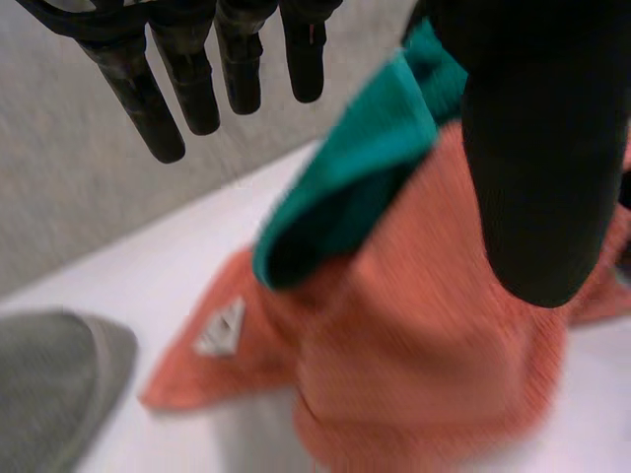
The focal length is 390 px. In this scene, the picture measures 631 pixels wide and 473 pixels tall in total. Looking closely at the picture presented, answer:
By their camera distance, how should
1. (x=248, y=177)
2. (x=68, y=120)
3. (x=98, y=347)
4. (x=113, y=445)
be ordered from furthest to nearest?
(x=248, y=177) → (x=68, y=120) → (x=98, y=347) → (x=113, y=445)

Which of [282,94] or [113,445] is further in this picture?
[282,94]

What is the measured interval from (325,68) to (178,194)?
36.8 cm

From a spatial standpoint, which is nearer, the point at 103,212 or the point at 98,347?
the point at 98,347

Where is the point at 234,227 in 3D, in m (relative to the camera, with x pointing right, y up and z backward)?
(-0.106, 0.016, -0.501)

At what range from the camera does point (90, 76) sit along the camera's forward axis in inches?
22.84

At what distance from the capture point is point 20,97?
54.9 cm

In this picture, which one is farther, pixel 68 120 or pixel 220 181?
pixel 220 181

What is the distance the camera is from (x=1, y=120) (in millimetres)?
547

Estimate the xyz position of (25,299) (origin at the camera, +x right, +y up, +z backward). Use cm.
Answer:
(-43.2, -8.8, -56.9)

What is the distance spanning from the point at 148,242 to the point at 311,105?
0.399m

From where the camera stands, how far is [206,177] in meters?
0.701

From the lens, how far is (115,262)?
55.4 cm

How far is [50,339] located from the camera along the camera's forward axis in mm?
335

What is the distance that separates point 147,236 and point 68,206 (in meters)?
0.134

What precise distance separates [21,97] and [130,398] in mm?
512

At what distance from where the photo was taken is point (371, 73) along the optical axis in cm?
79.7

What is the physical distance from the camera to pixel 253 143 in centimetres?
72.4

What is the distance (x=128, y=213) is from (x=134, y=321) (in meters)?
0.342

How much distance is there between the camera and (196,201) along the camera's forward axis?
69.8 centimetres

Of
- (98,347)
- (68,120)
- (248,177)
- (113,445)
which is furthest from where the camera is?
(248,177)

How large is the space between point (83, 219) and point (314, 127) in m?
0.444

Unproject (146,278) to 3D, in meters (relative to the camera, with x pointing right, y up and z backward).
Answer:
(-0.200, -0.045, -0.454)
